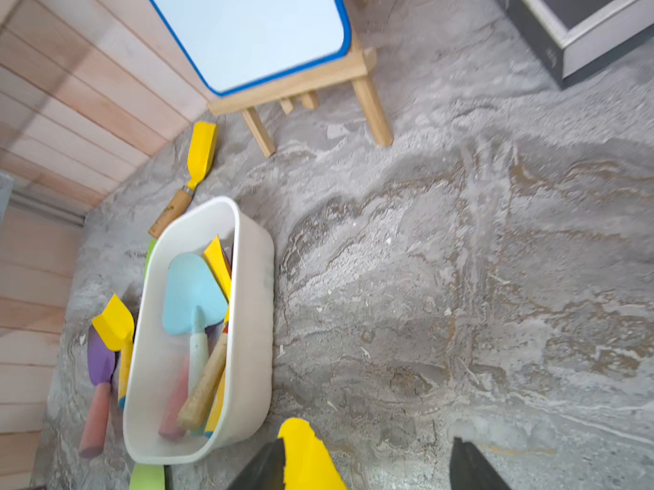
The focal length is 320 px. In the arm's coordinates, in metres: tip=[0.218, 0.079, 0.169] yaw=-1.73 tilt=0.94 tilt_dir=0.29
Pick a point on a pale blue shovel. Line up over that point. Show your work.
Pale blue shovel: pixel (193, 294)
Spot straight below the gripper: (486, 427)
Offset right in the picture ≈ -0.312 m
Offset up in the picture ≈ 0.125 m
Picture right, in the arm's axes = (cos(yaw), sin(yaw)) = (cos(-1.73), sin(-1.73)) = (-0.159, -0.987)
Picture up, in the arm's axes = (-sin(yaw), cos(yaw)) = (0.987, -0.159)
Move = offset right × picture right + offset up × picture up = -0.312 × (-0.159, -0.987) + 0.125 × (0.987, -0.159) = (0.173, 0.288) m
Target = tip + move = (0.218, 0.079) + (0.173, 0.288) = (0.391, 0.367) m
Length of the move = √(0.173² + 0.288²) = 0.336 m
Lined up before the move (within 0.02 m)? 0.336 ≥ 0.02, so no
